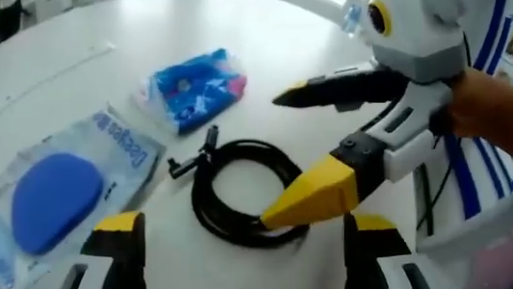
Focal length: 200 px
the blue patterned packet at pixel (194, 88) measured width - 0.074 meters
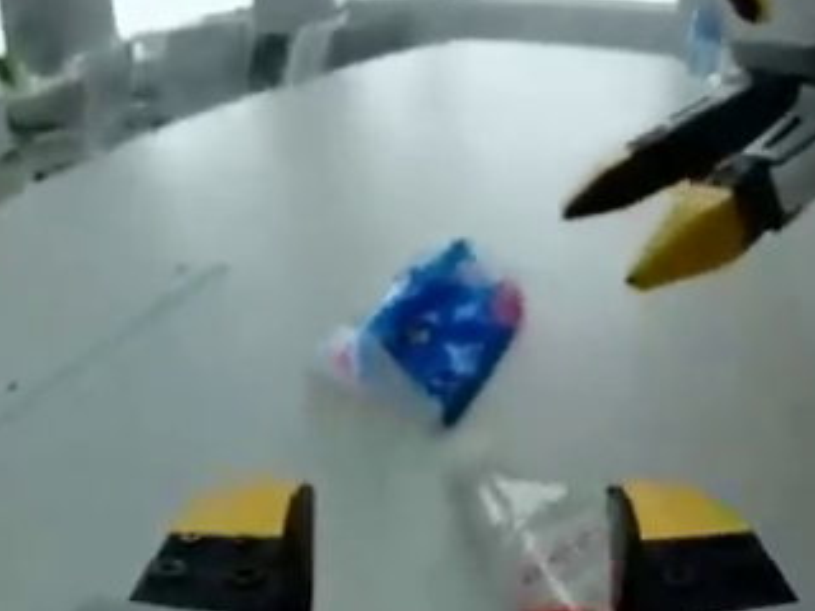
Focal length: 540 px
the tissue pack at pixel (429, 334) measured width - 0.082 meters
